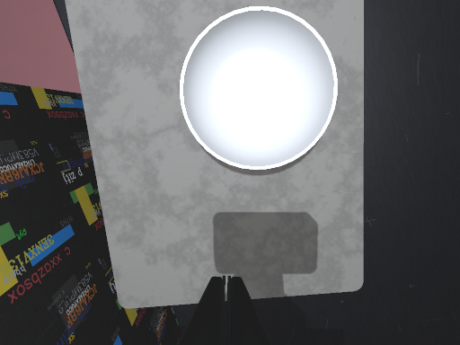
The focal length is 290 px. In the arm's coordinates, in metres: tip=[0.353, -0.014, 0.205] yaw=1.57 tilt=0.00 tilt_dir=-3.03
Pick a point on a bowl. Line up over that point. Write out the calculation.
Bowl: at (258, 87)
Going straight down, the gripper lands at: (228, 173)
Offset right in the picture ~ 0.029 m
Offset up in the picture ~ 0.091 m
Picture right, in the arm's axes = (cos(yaw), sin(yaw)) = (cos(1.57), sin(1.57)) = (0.001, 1.000)
Picture up, in the arm's axes = (-sin(yaw), cos(yaw)) = (-1.000, 0.001)
Move = offset right * picture right + offset up * picture up = 0.029 * (0.001, 1.000) + 0.091 * (-1.000, 0.001) = (-0.091, 0.029) m
Goal = tip + move = (0.353, -0.014) + (-0.091, 0.029) = (0.262, 0.015) m
Length of the move = sqrt((-0.091)**2 + 0.029**2) = 0.096 m
Lined up already (within 0.02 m)? 0.096 >= 0.02, so no
